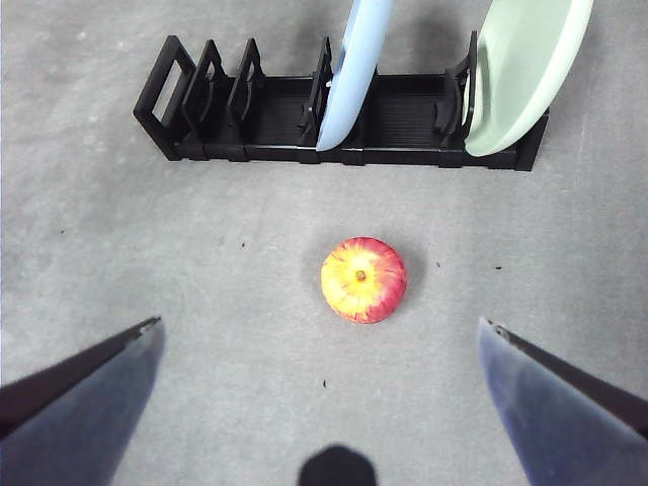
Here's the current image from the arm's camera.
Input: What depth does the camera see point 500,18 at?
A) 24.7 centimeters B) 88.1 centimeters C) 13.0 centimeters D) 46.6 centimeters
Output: D) 46.6 centimeters
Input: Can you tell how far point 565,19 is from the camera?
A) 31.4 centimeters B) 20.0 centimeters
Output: A) 31.4 centimeters
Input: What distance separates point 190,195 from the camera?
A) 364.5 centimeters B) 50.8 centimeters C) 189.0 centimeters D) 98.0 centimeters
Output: B) 50.8 centimeters
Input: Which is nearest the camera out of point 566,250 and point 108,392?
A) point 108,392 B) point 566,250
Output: A) point 108,392
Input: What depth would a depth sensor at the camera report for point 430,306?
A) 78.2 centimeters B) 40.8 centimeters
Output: B) 40.8 centimeters
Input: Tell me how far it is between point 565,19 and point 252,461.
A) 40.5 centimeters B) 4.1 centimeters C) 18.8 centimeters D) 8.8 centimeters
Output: A) 40.5 centimeters
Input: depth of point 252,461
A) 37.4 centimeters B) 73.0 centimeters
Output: A) 37.4 centimeters
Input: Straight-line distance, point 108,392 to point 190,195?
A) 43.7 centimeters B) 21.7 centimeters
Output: A) 43.7 centimeters
